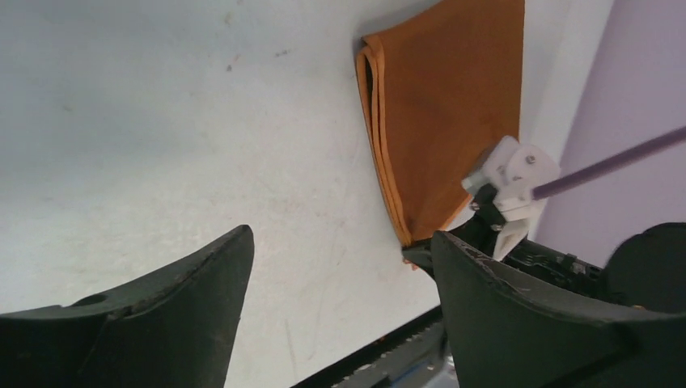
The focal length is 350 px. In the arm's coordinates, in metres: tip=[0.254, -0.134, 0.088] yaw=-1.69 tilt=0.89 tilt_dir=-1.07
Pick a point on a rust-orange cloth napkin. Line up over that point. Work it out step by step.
Rust-orange cloth napkin: pixel (439, 65)
Going straight down, the gripper lands at: (242, 186)
Gap right in the image: about 0.191 m
Gap up in the image: about 0.058 m
Image right, in the arm's axes = (cos(yaw), sin(yaw)) = (cos(-1.69), sin(-1.69)) = (-0.119, -0.993)
Image up, in the arm's axes = (-sin(yaw), cos(yaw)) = (0.993, -0.119)
Move = gap right * image right + gap up * image up = 0.191 * (-0.119, -0.993) + 0.058 * (0.993, -0.119) = (0.035, -0.197) m
Target = tip + move = (0.254, -0.134) + (0.035, -0.197) = (0.289, -0.331) m
Distance to move = sqrt(0.035^2 + (-0.197)^2) = 0.200 m
Lined up before moving (within 0.02 m)? 0.200 >= 0.02, so no
